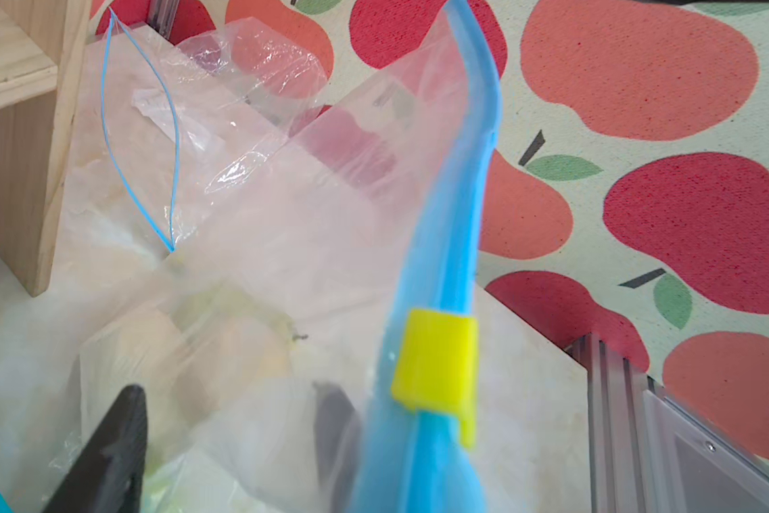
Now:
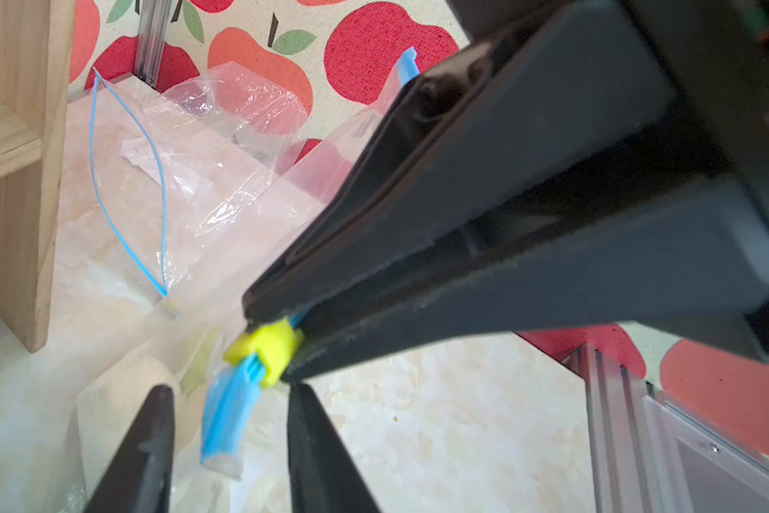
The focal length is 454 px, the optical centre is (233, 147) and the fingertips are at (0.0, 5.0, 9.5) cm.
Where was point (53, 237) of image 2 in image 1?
[62, 177]
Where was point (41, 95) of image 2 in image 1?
[60, 14]
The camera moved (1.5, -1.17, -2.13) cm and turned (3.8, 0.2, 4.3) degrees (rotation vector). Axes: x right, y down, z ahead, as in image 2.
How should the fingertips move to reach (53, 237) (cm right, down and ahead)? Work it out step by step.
Same point in image 1: (62, 177)
Lens distortion: small, but non-square pixels can throw off triangulation
Estimated depth ≈ 30.7 cm
Right of the camera ≈ -12.2 cm
Down from the camera ≈ 5.7 cm
Offset = (right, down, depth) − fingertips = (-12.2, 5.7, 30.7) − (0.0, 5.0, 9.5) = (-12.2, 0.7, 21.2) cm
Would the fingertips close on that exact spot? no
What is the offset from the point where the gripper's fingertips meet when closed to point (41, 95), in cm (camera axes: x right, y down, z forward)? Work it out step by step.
Same point in image 1: (60, 14)
Lens distortion: small, but non-square pixels can throw off triangulation
Estimated depth ≈ 23.5 cm
Right of the camera = (x − centre x) × depth / focal length = (41 − 233) × 23.5 / 454 = -9.9 cm
Down from the camera = (y − centre y) × depth / focal length = (95 − 147) × 23.5 / 454 = -2.7 cm
Offset = (right, down, depth) − fingertips = (-9.9, -2.7, 23.5) − (0.0, 5.0, 9.5) = (-9.9, -7.7, 14.0) cm
Would the fingertips close on that exact spot? no
